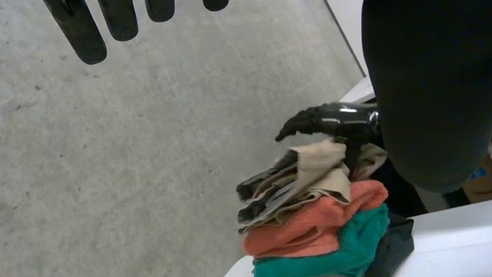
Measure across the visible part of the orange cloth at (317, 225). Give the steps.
Actual size ≈ 7.5 cm
Endpoints: (308, 204), (330, 252)
Size in the image = √((330 − 308)² + (252 − 204)²) = 53 px
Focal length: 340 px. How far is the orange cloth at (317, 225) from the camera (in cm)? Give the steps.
Distance = focal length × actual size / size in the image = 340 × 7.5 / 53 = 48.1 cm
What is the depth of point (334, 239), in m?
0.498
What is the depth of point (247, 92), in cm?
128.8
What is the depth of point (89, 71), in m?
0.807
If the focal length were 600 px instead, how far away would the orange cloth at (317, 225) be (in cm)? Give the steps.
Distance = focal length × actual size / size in the image = 600 × 7.5 / 53 = 84.9 cm
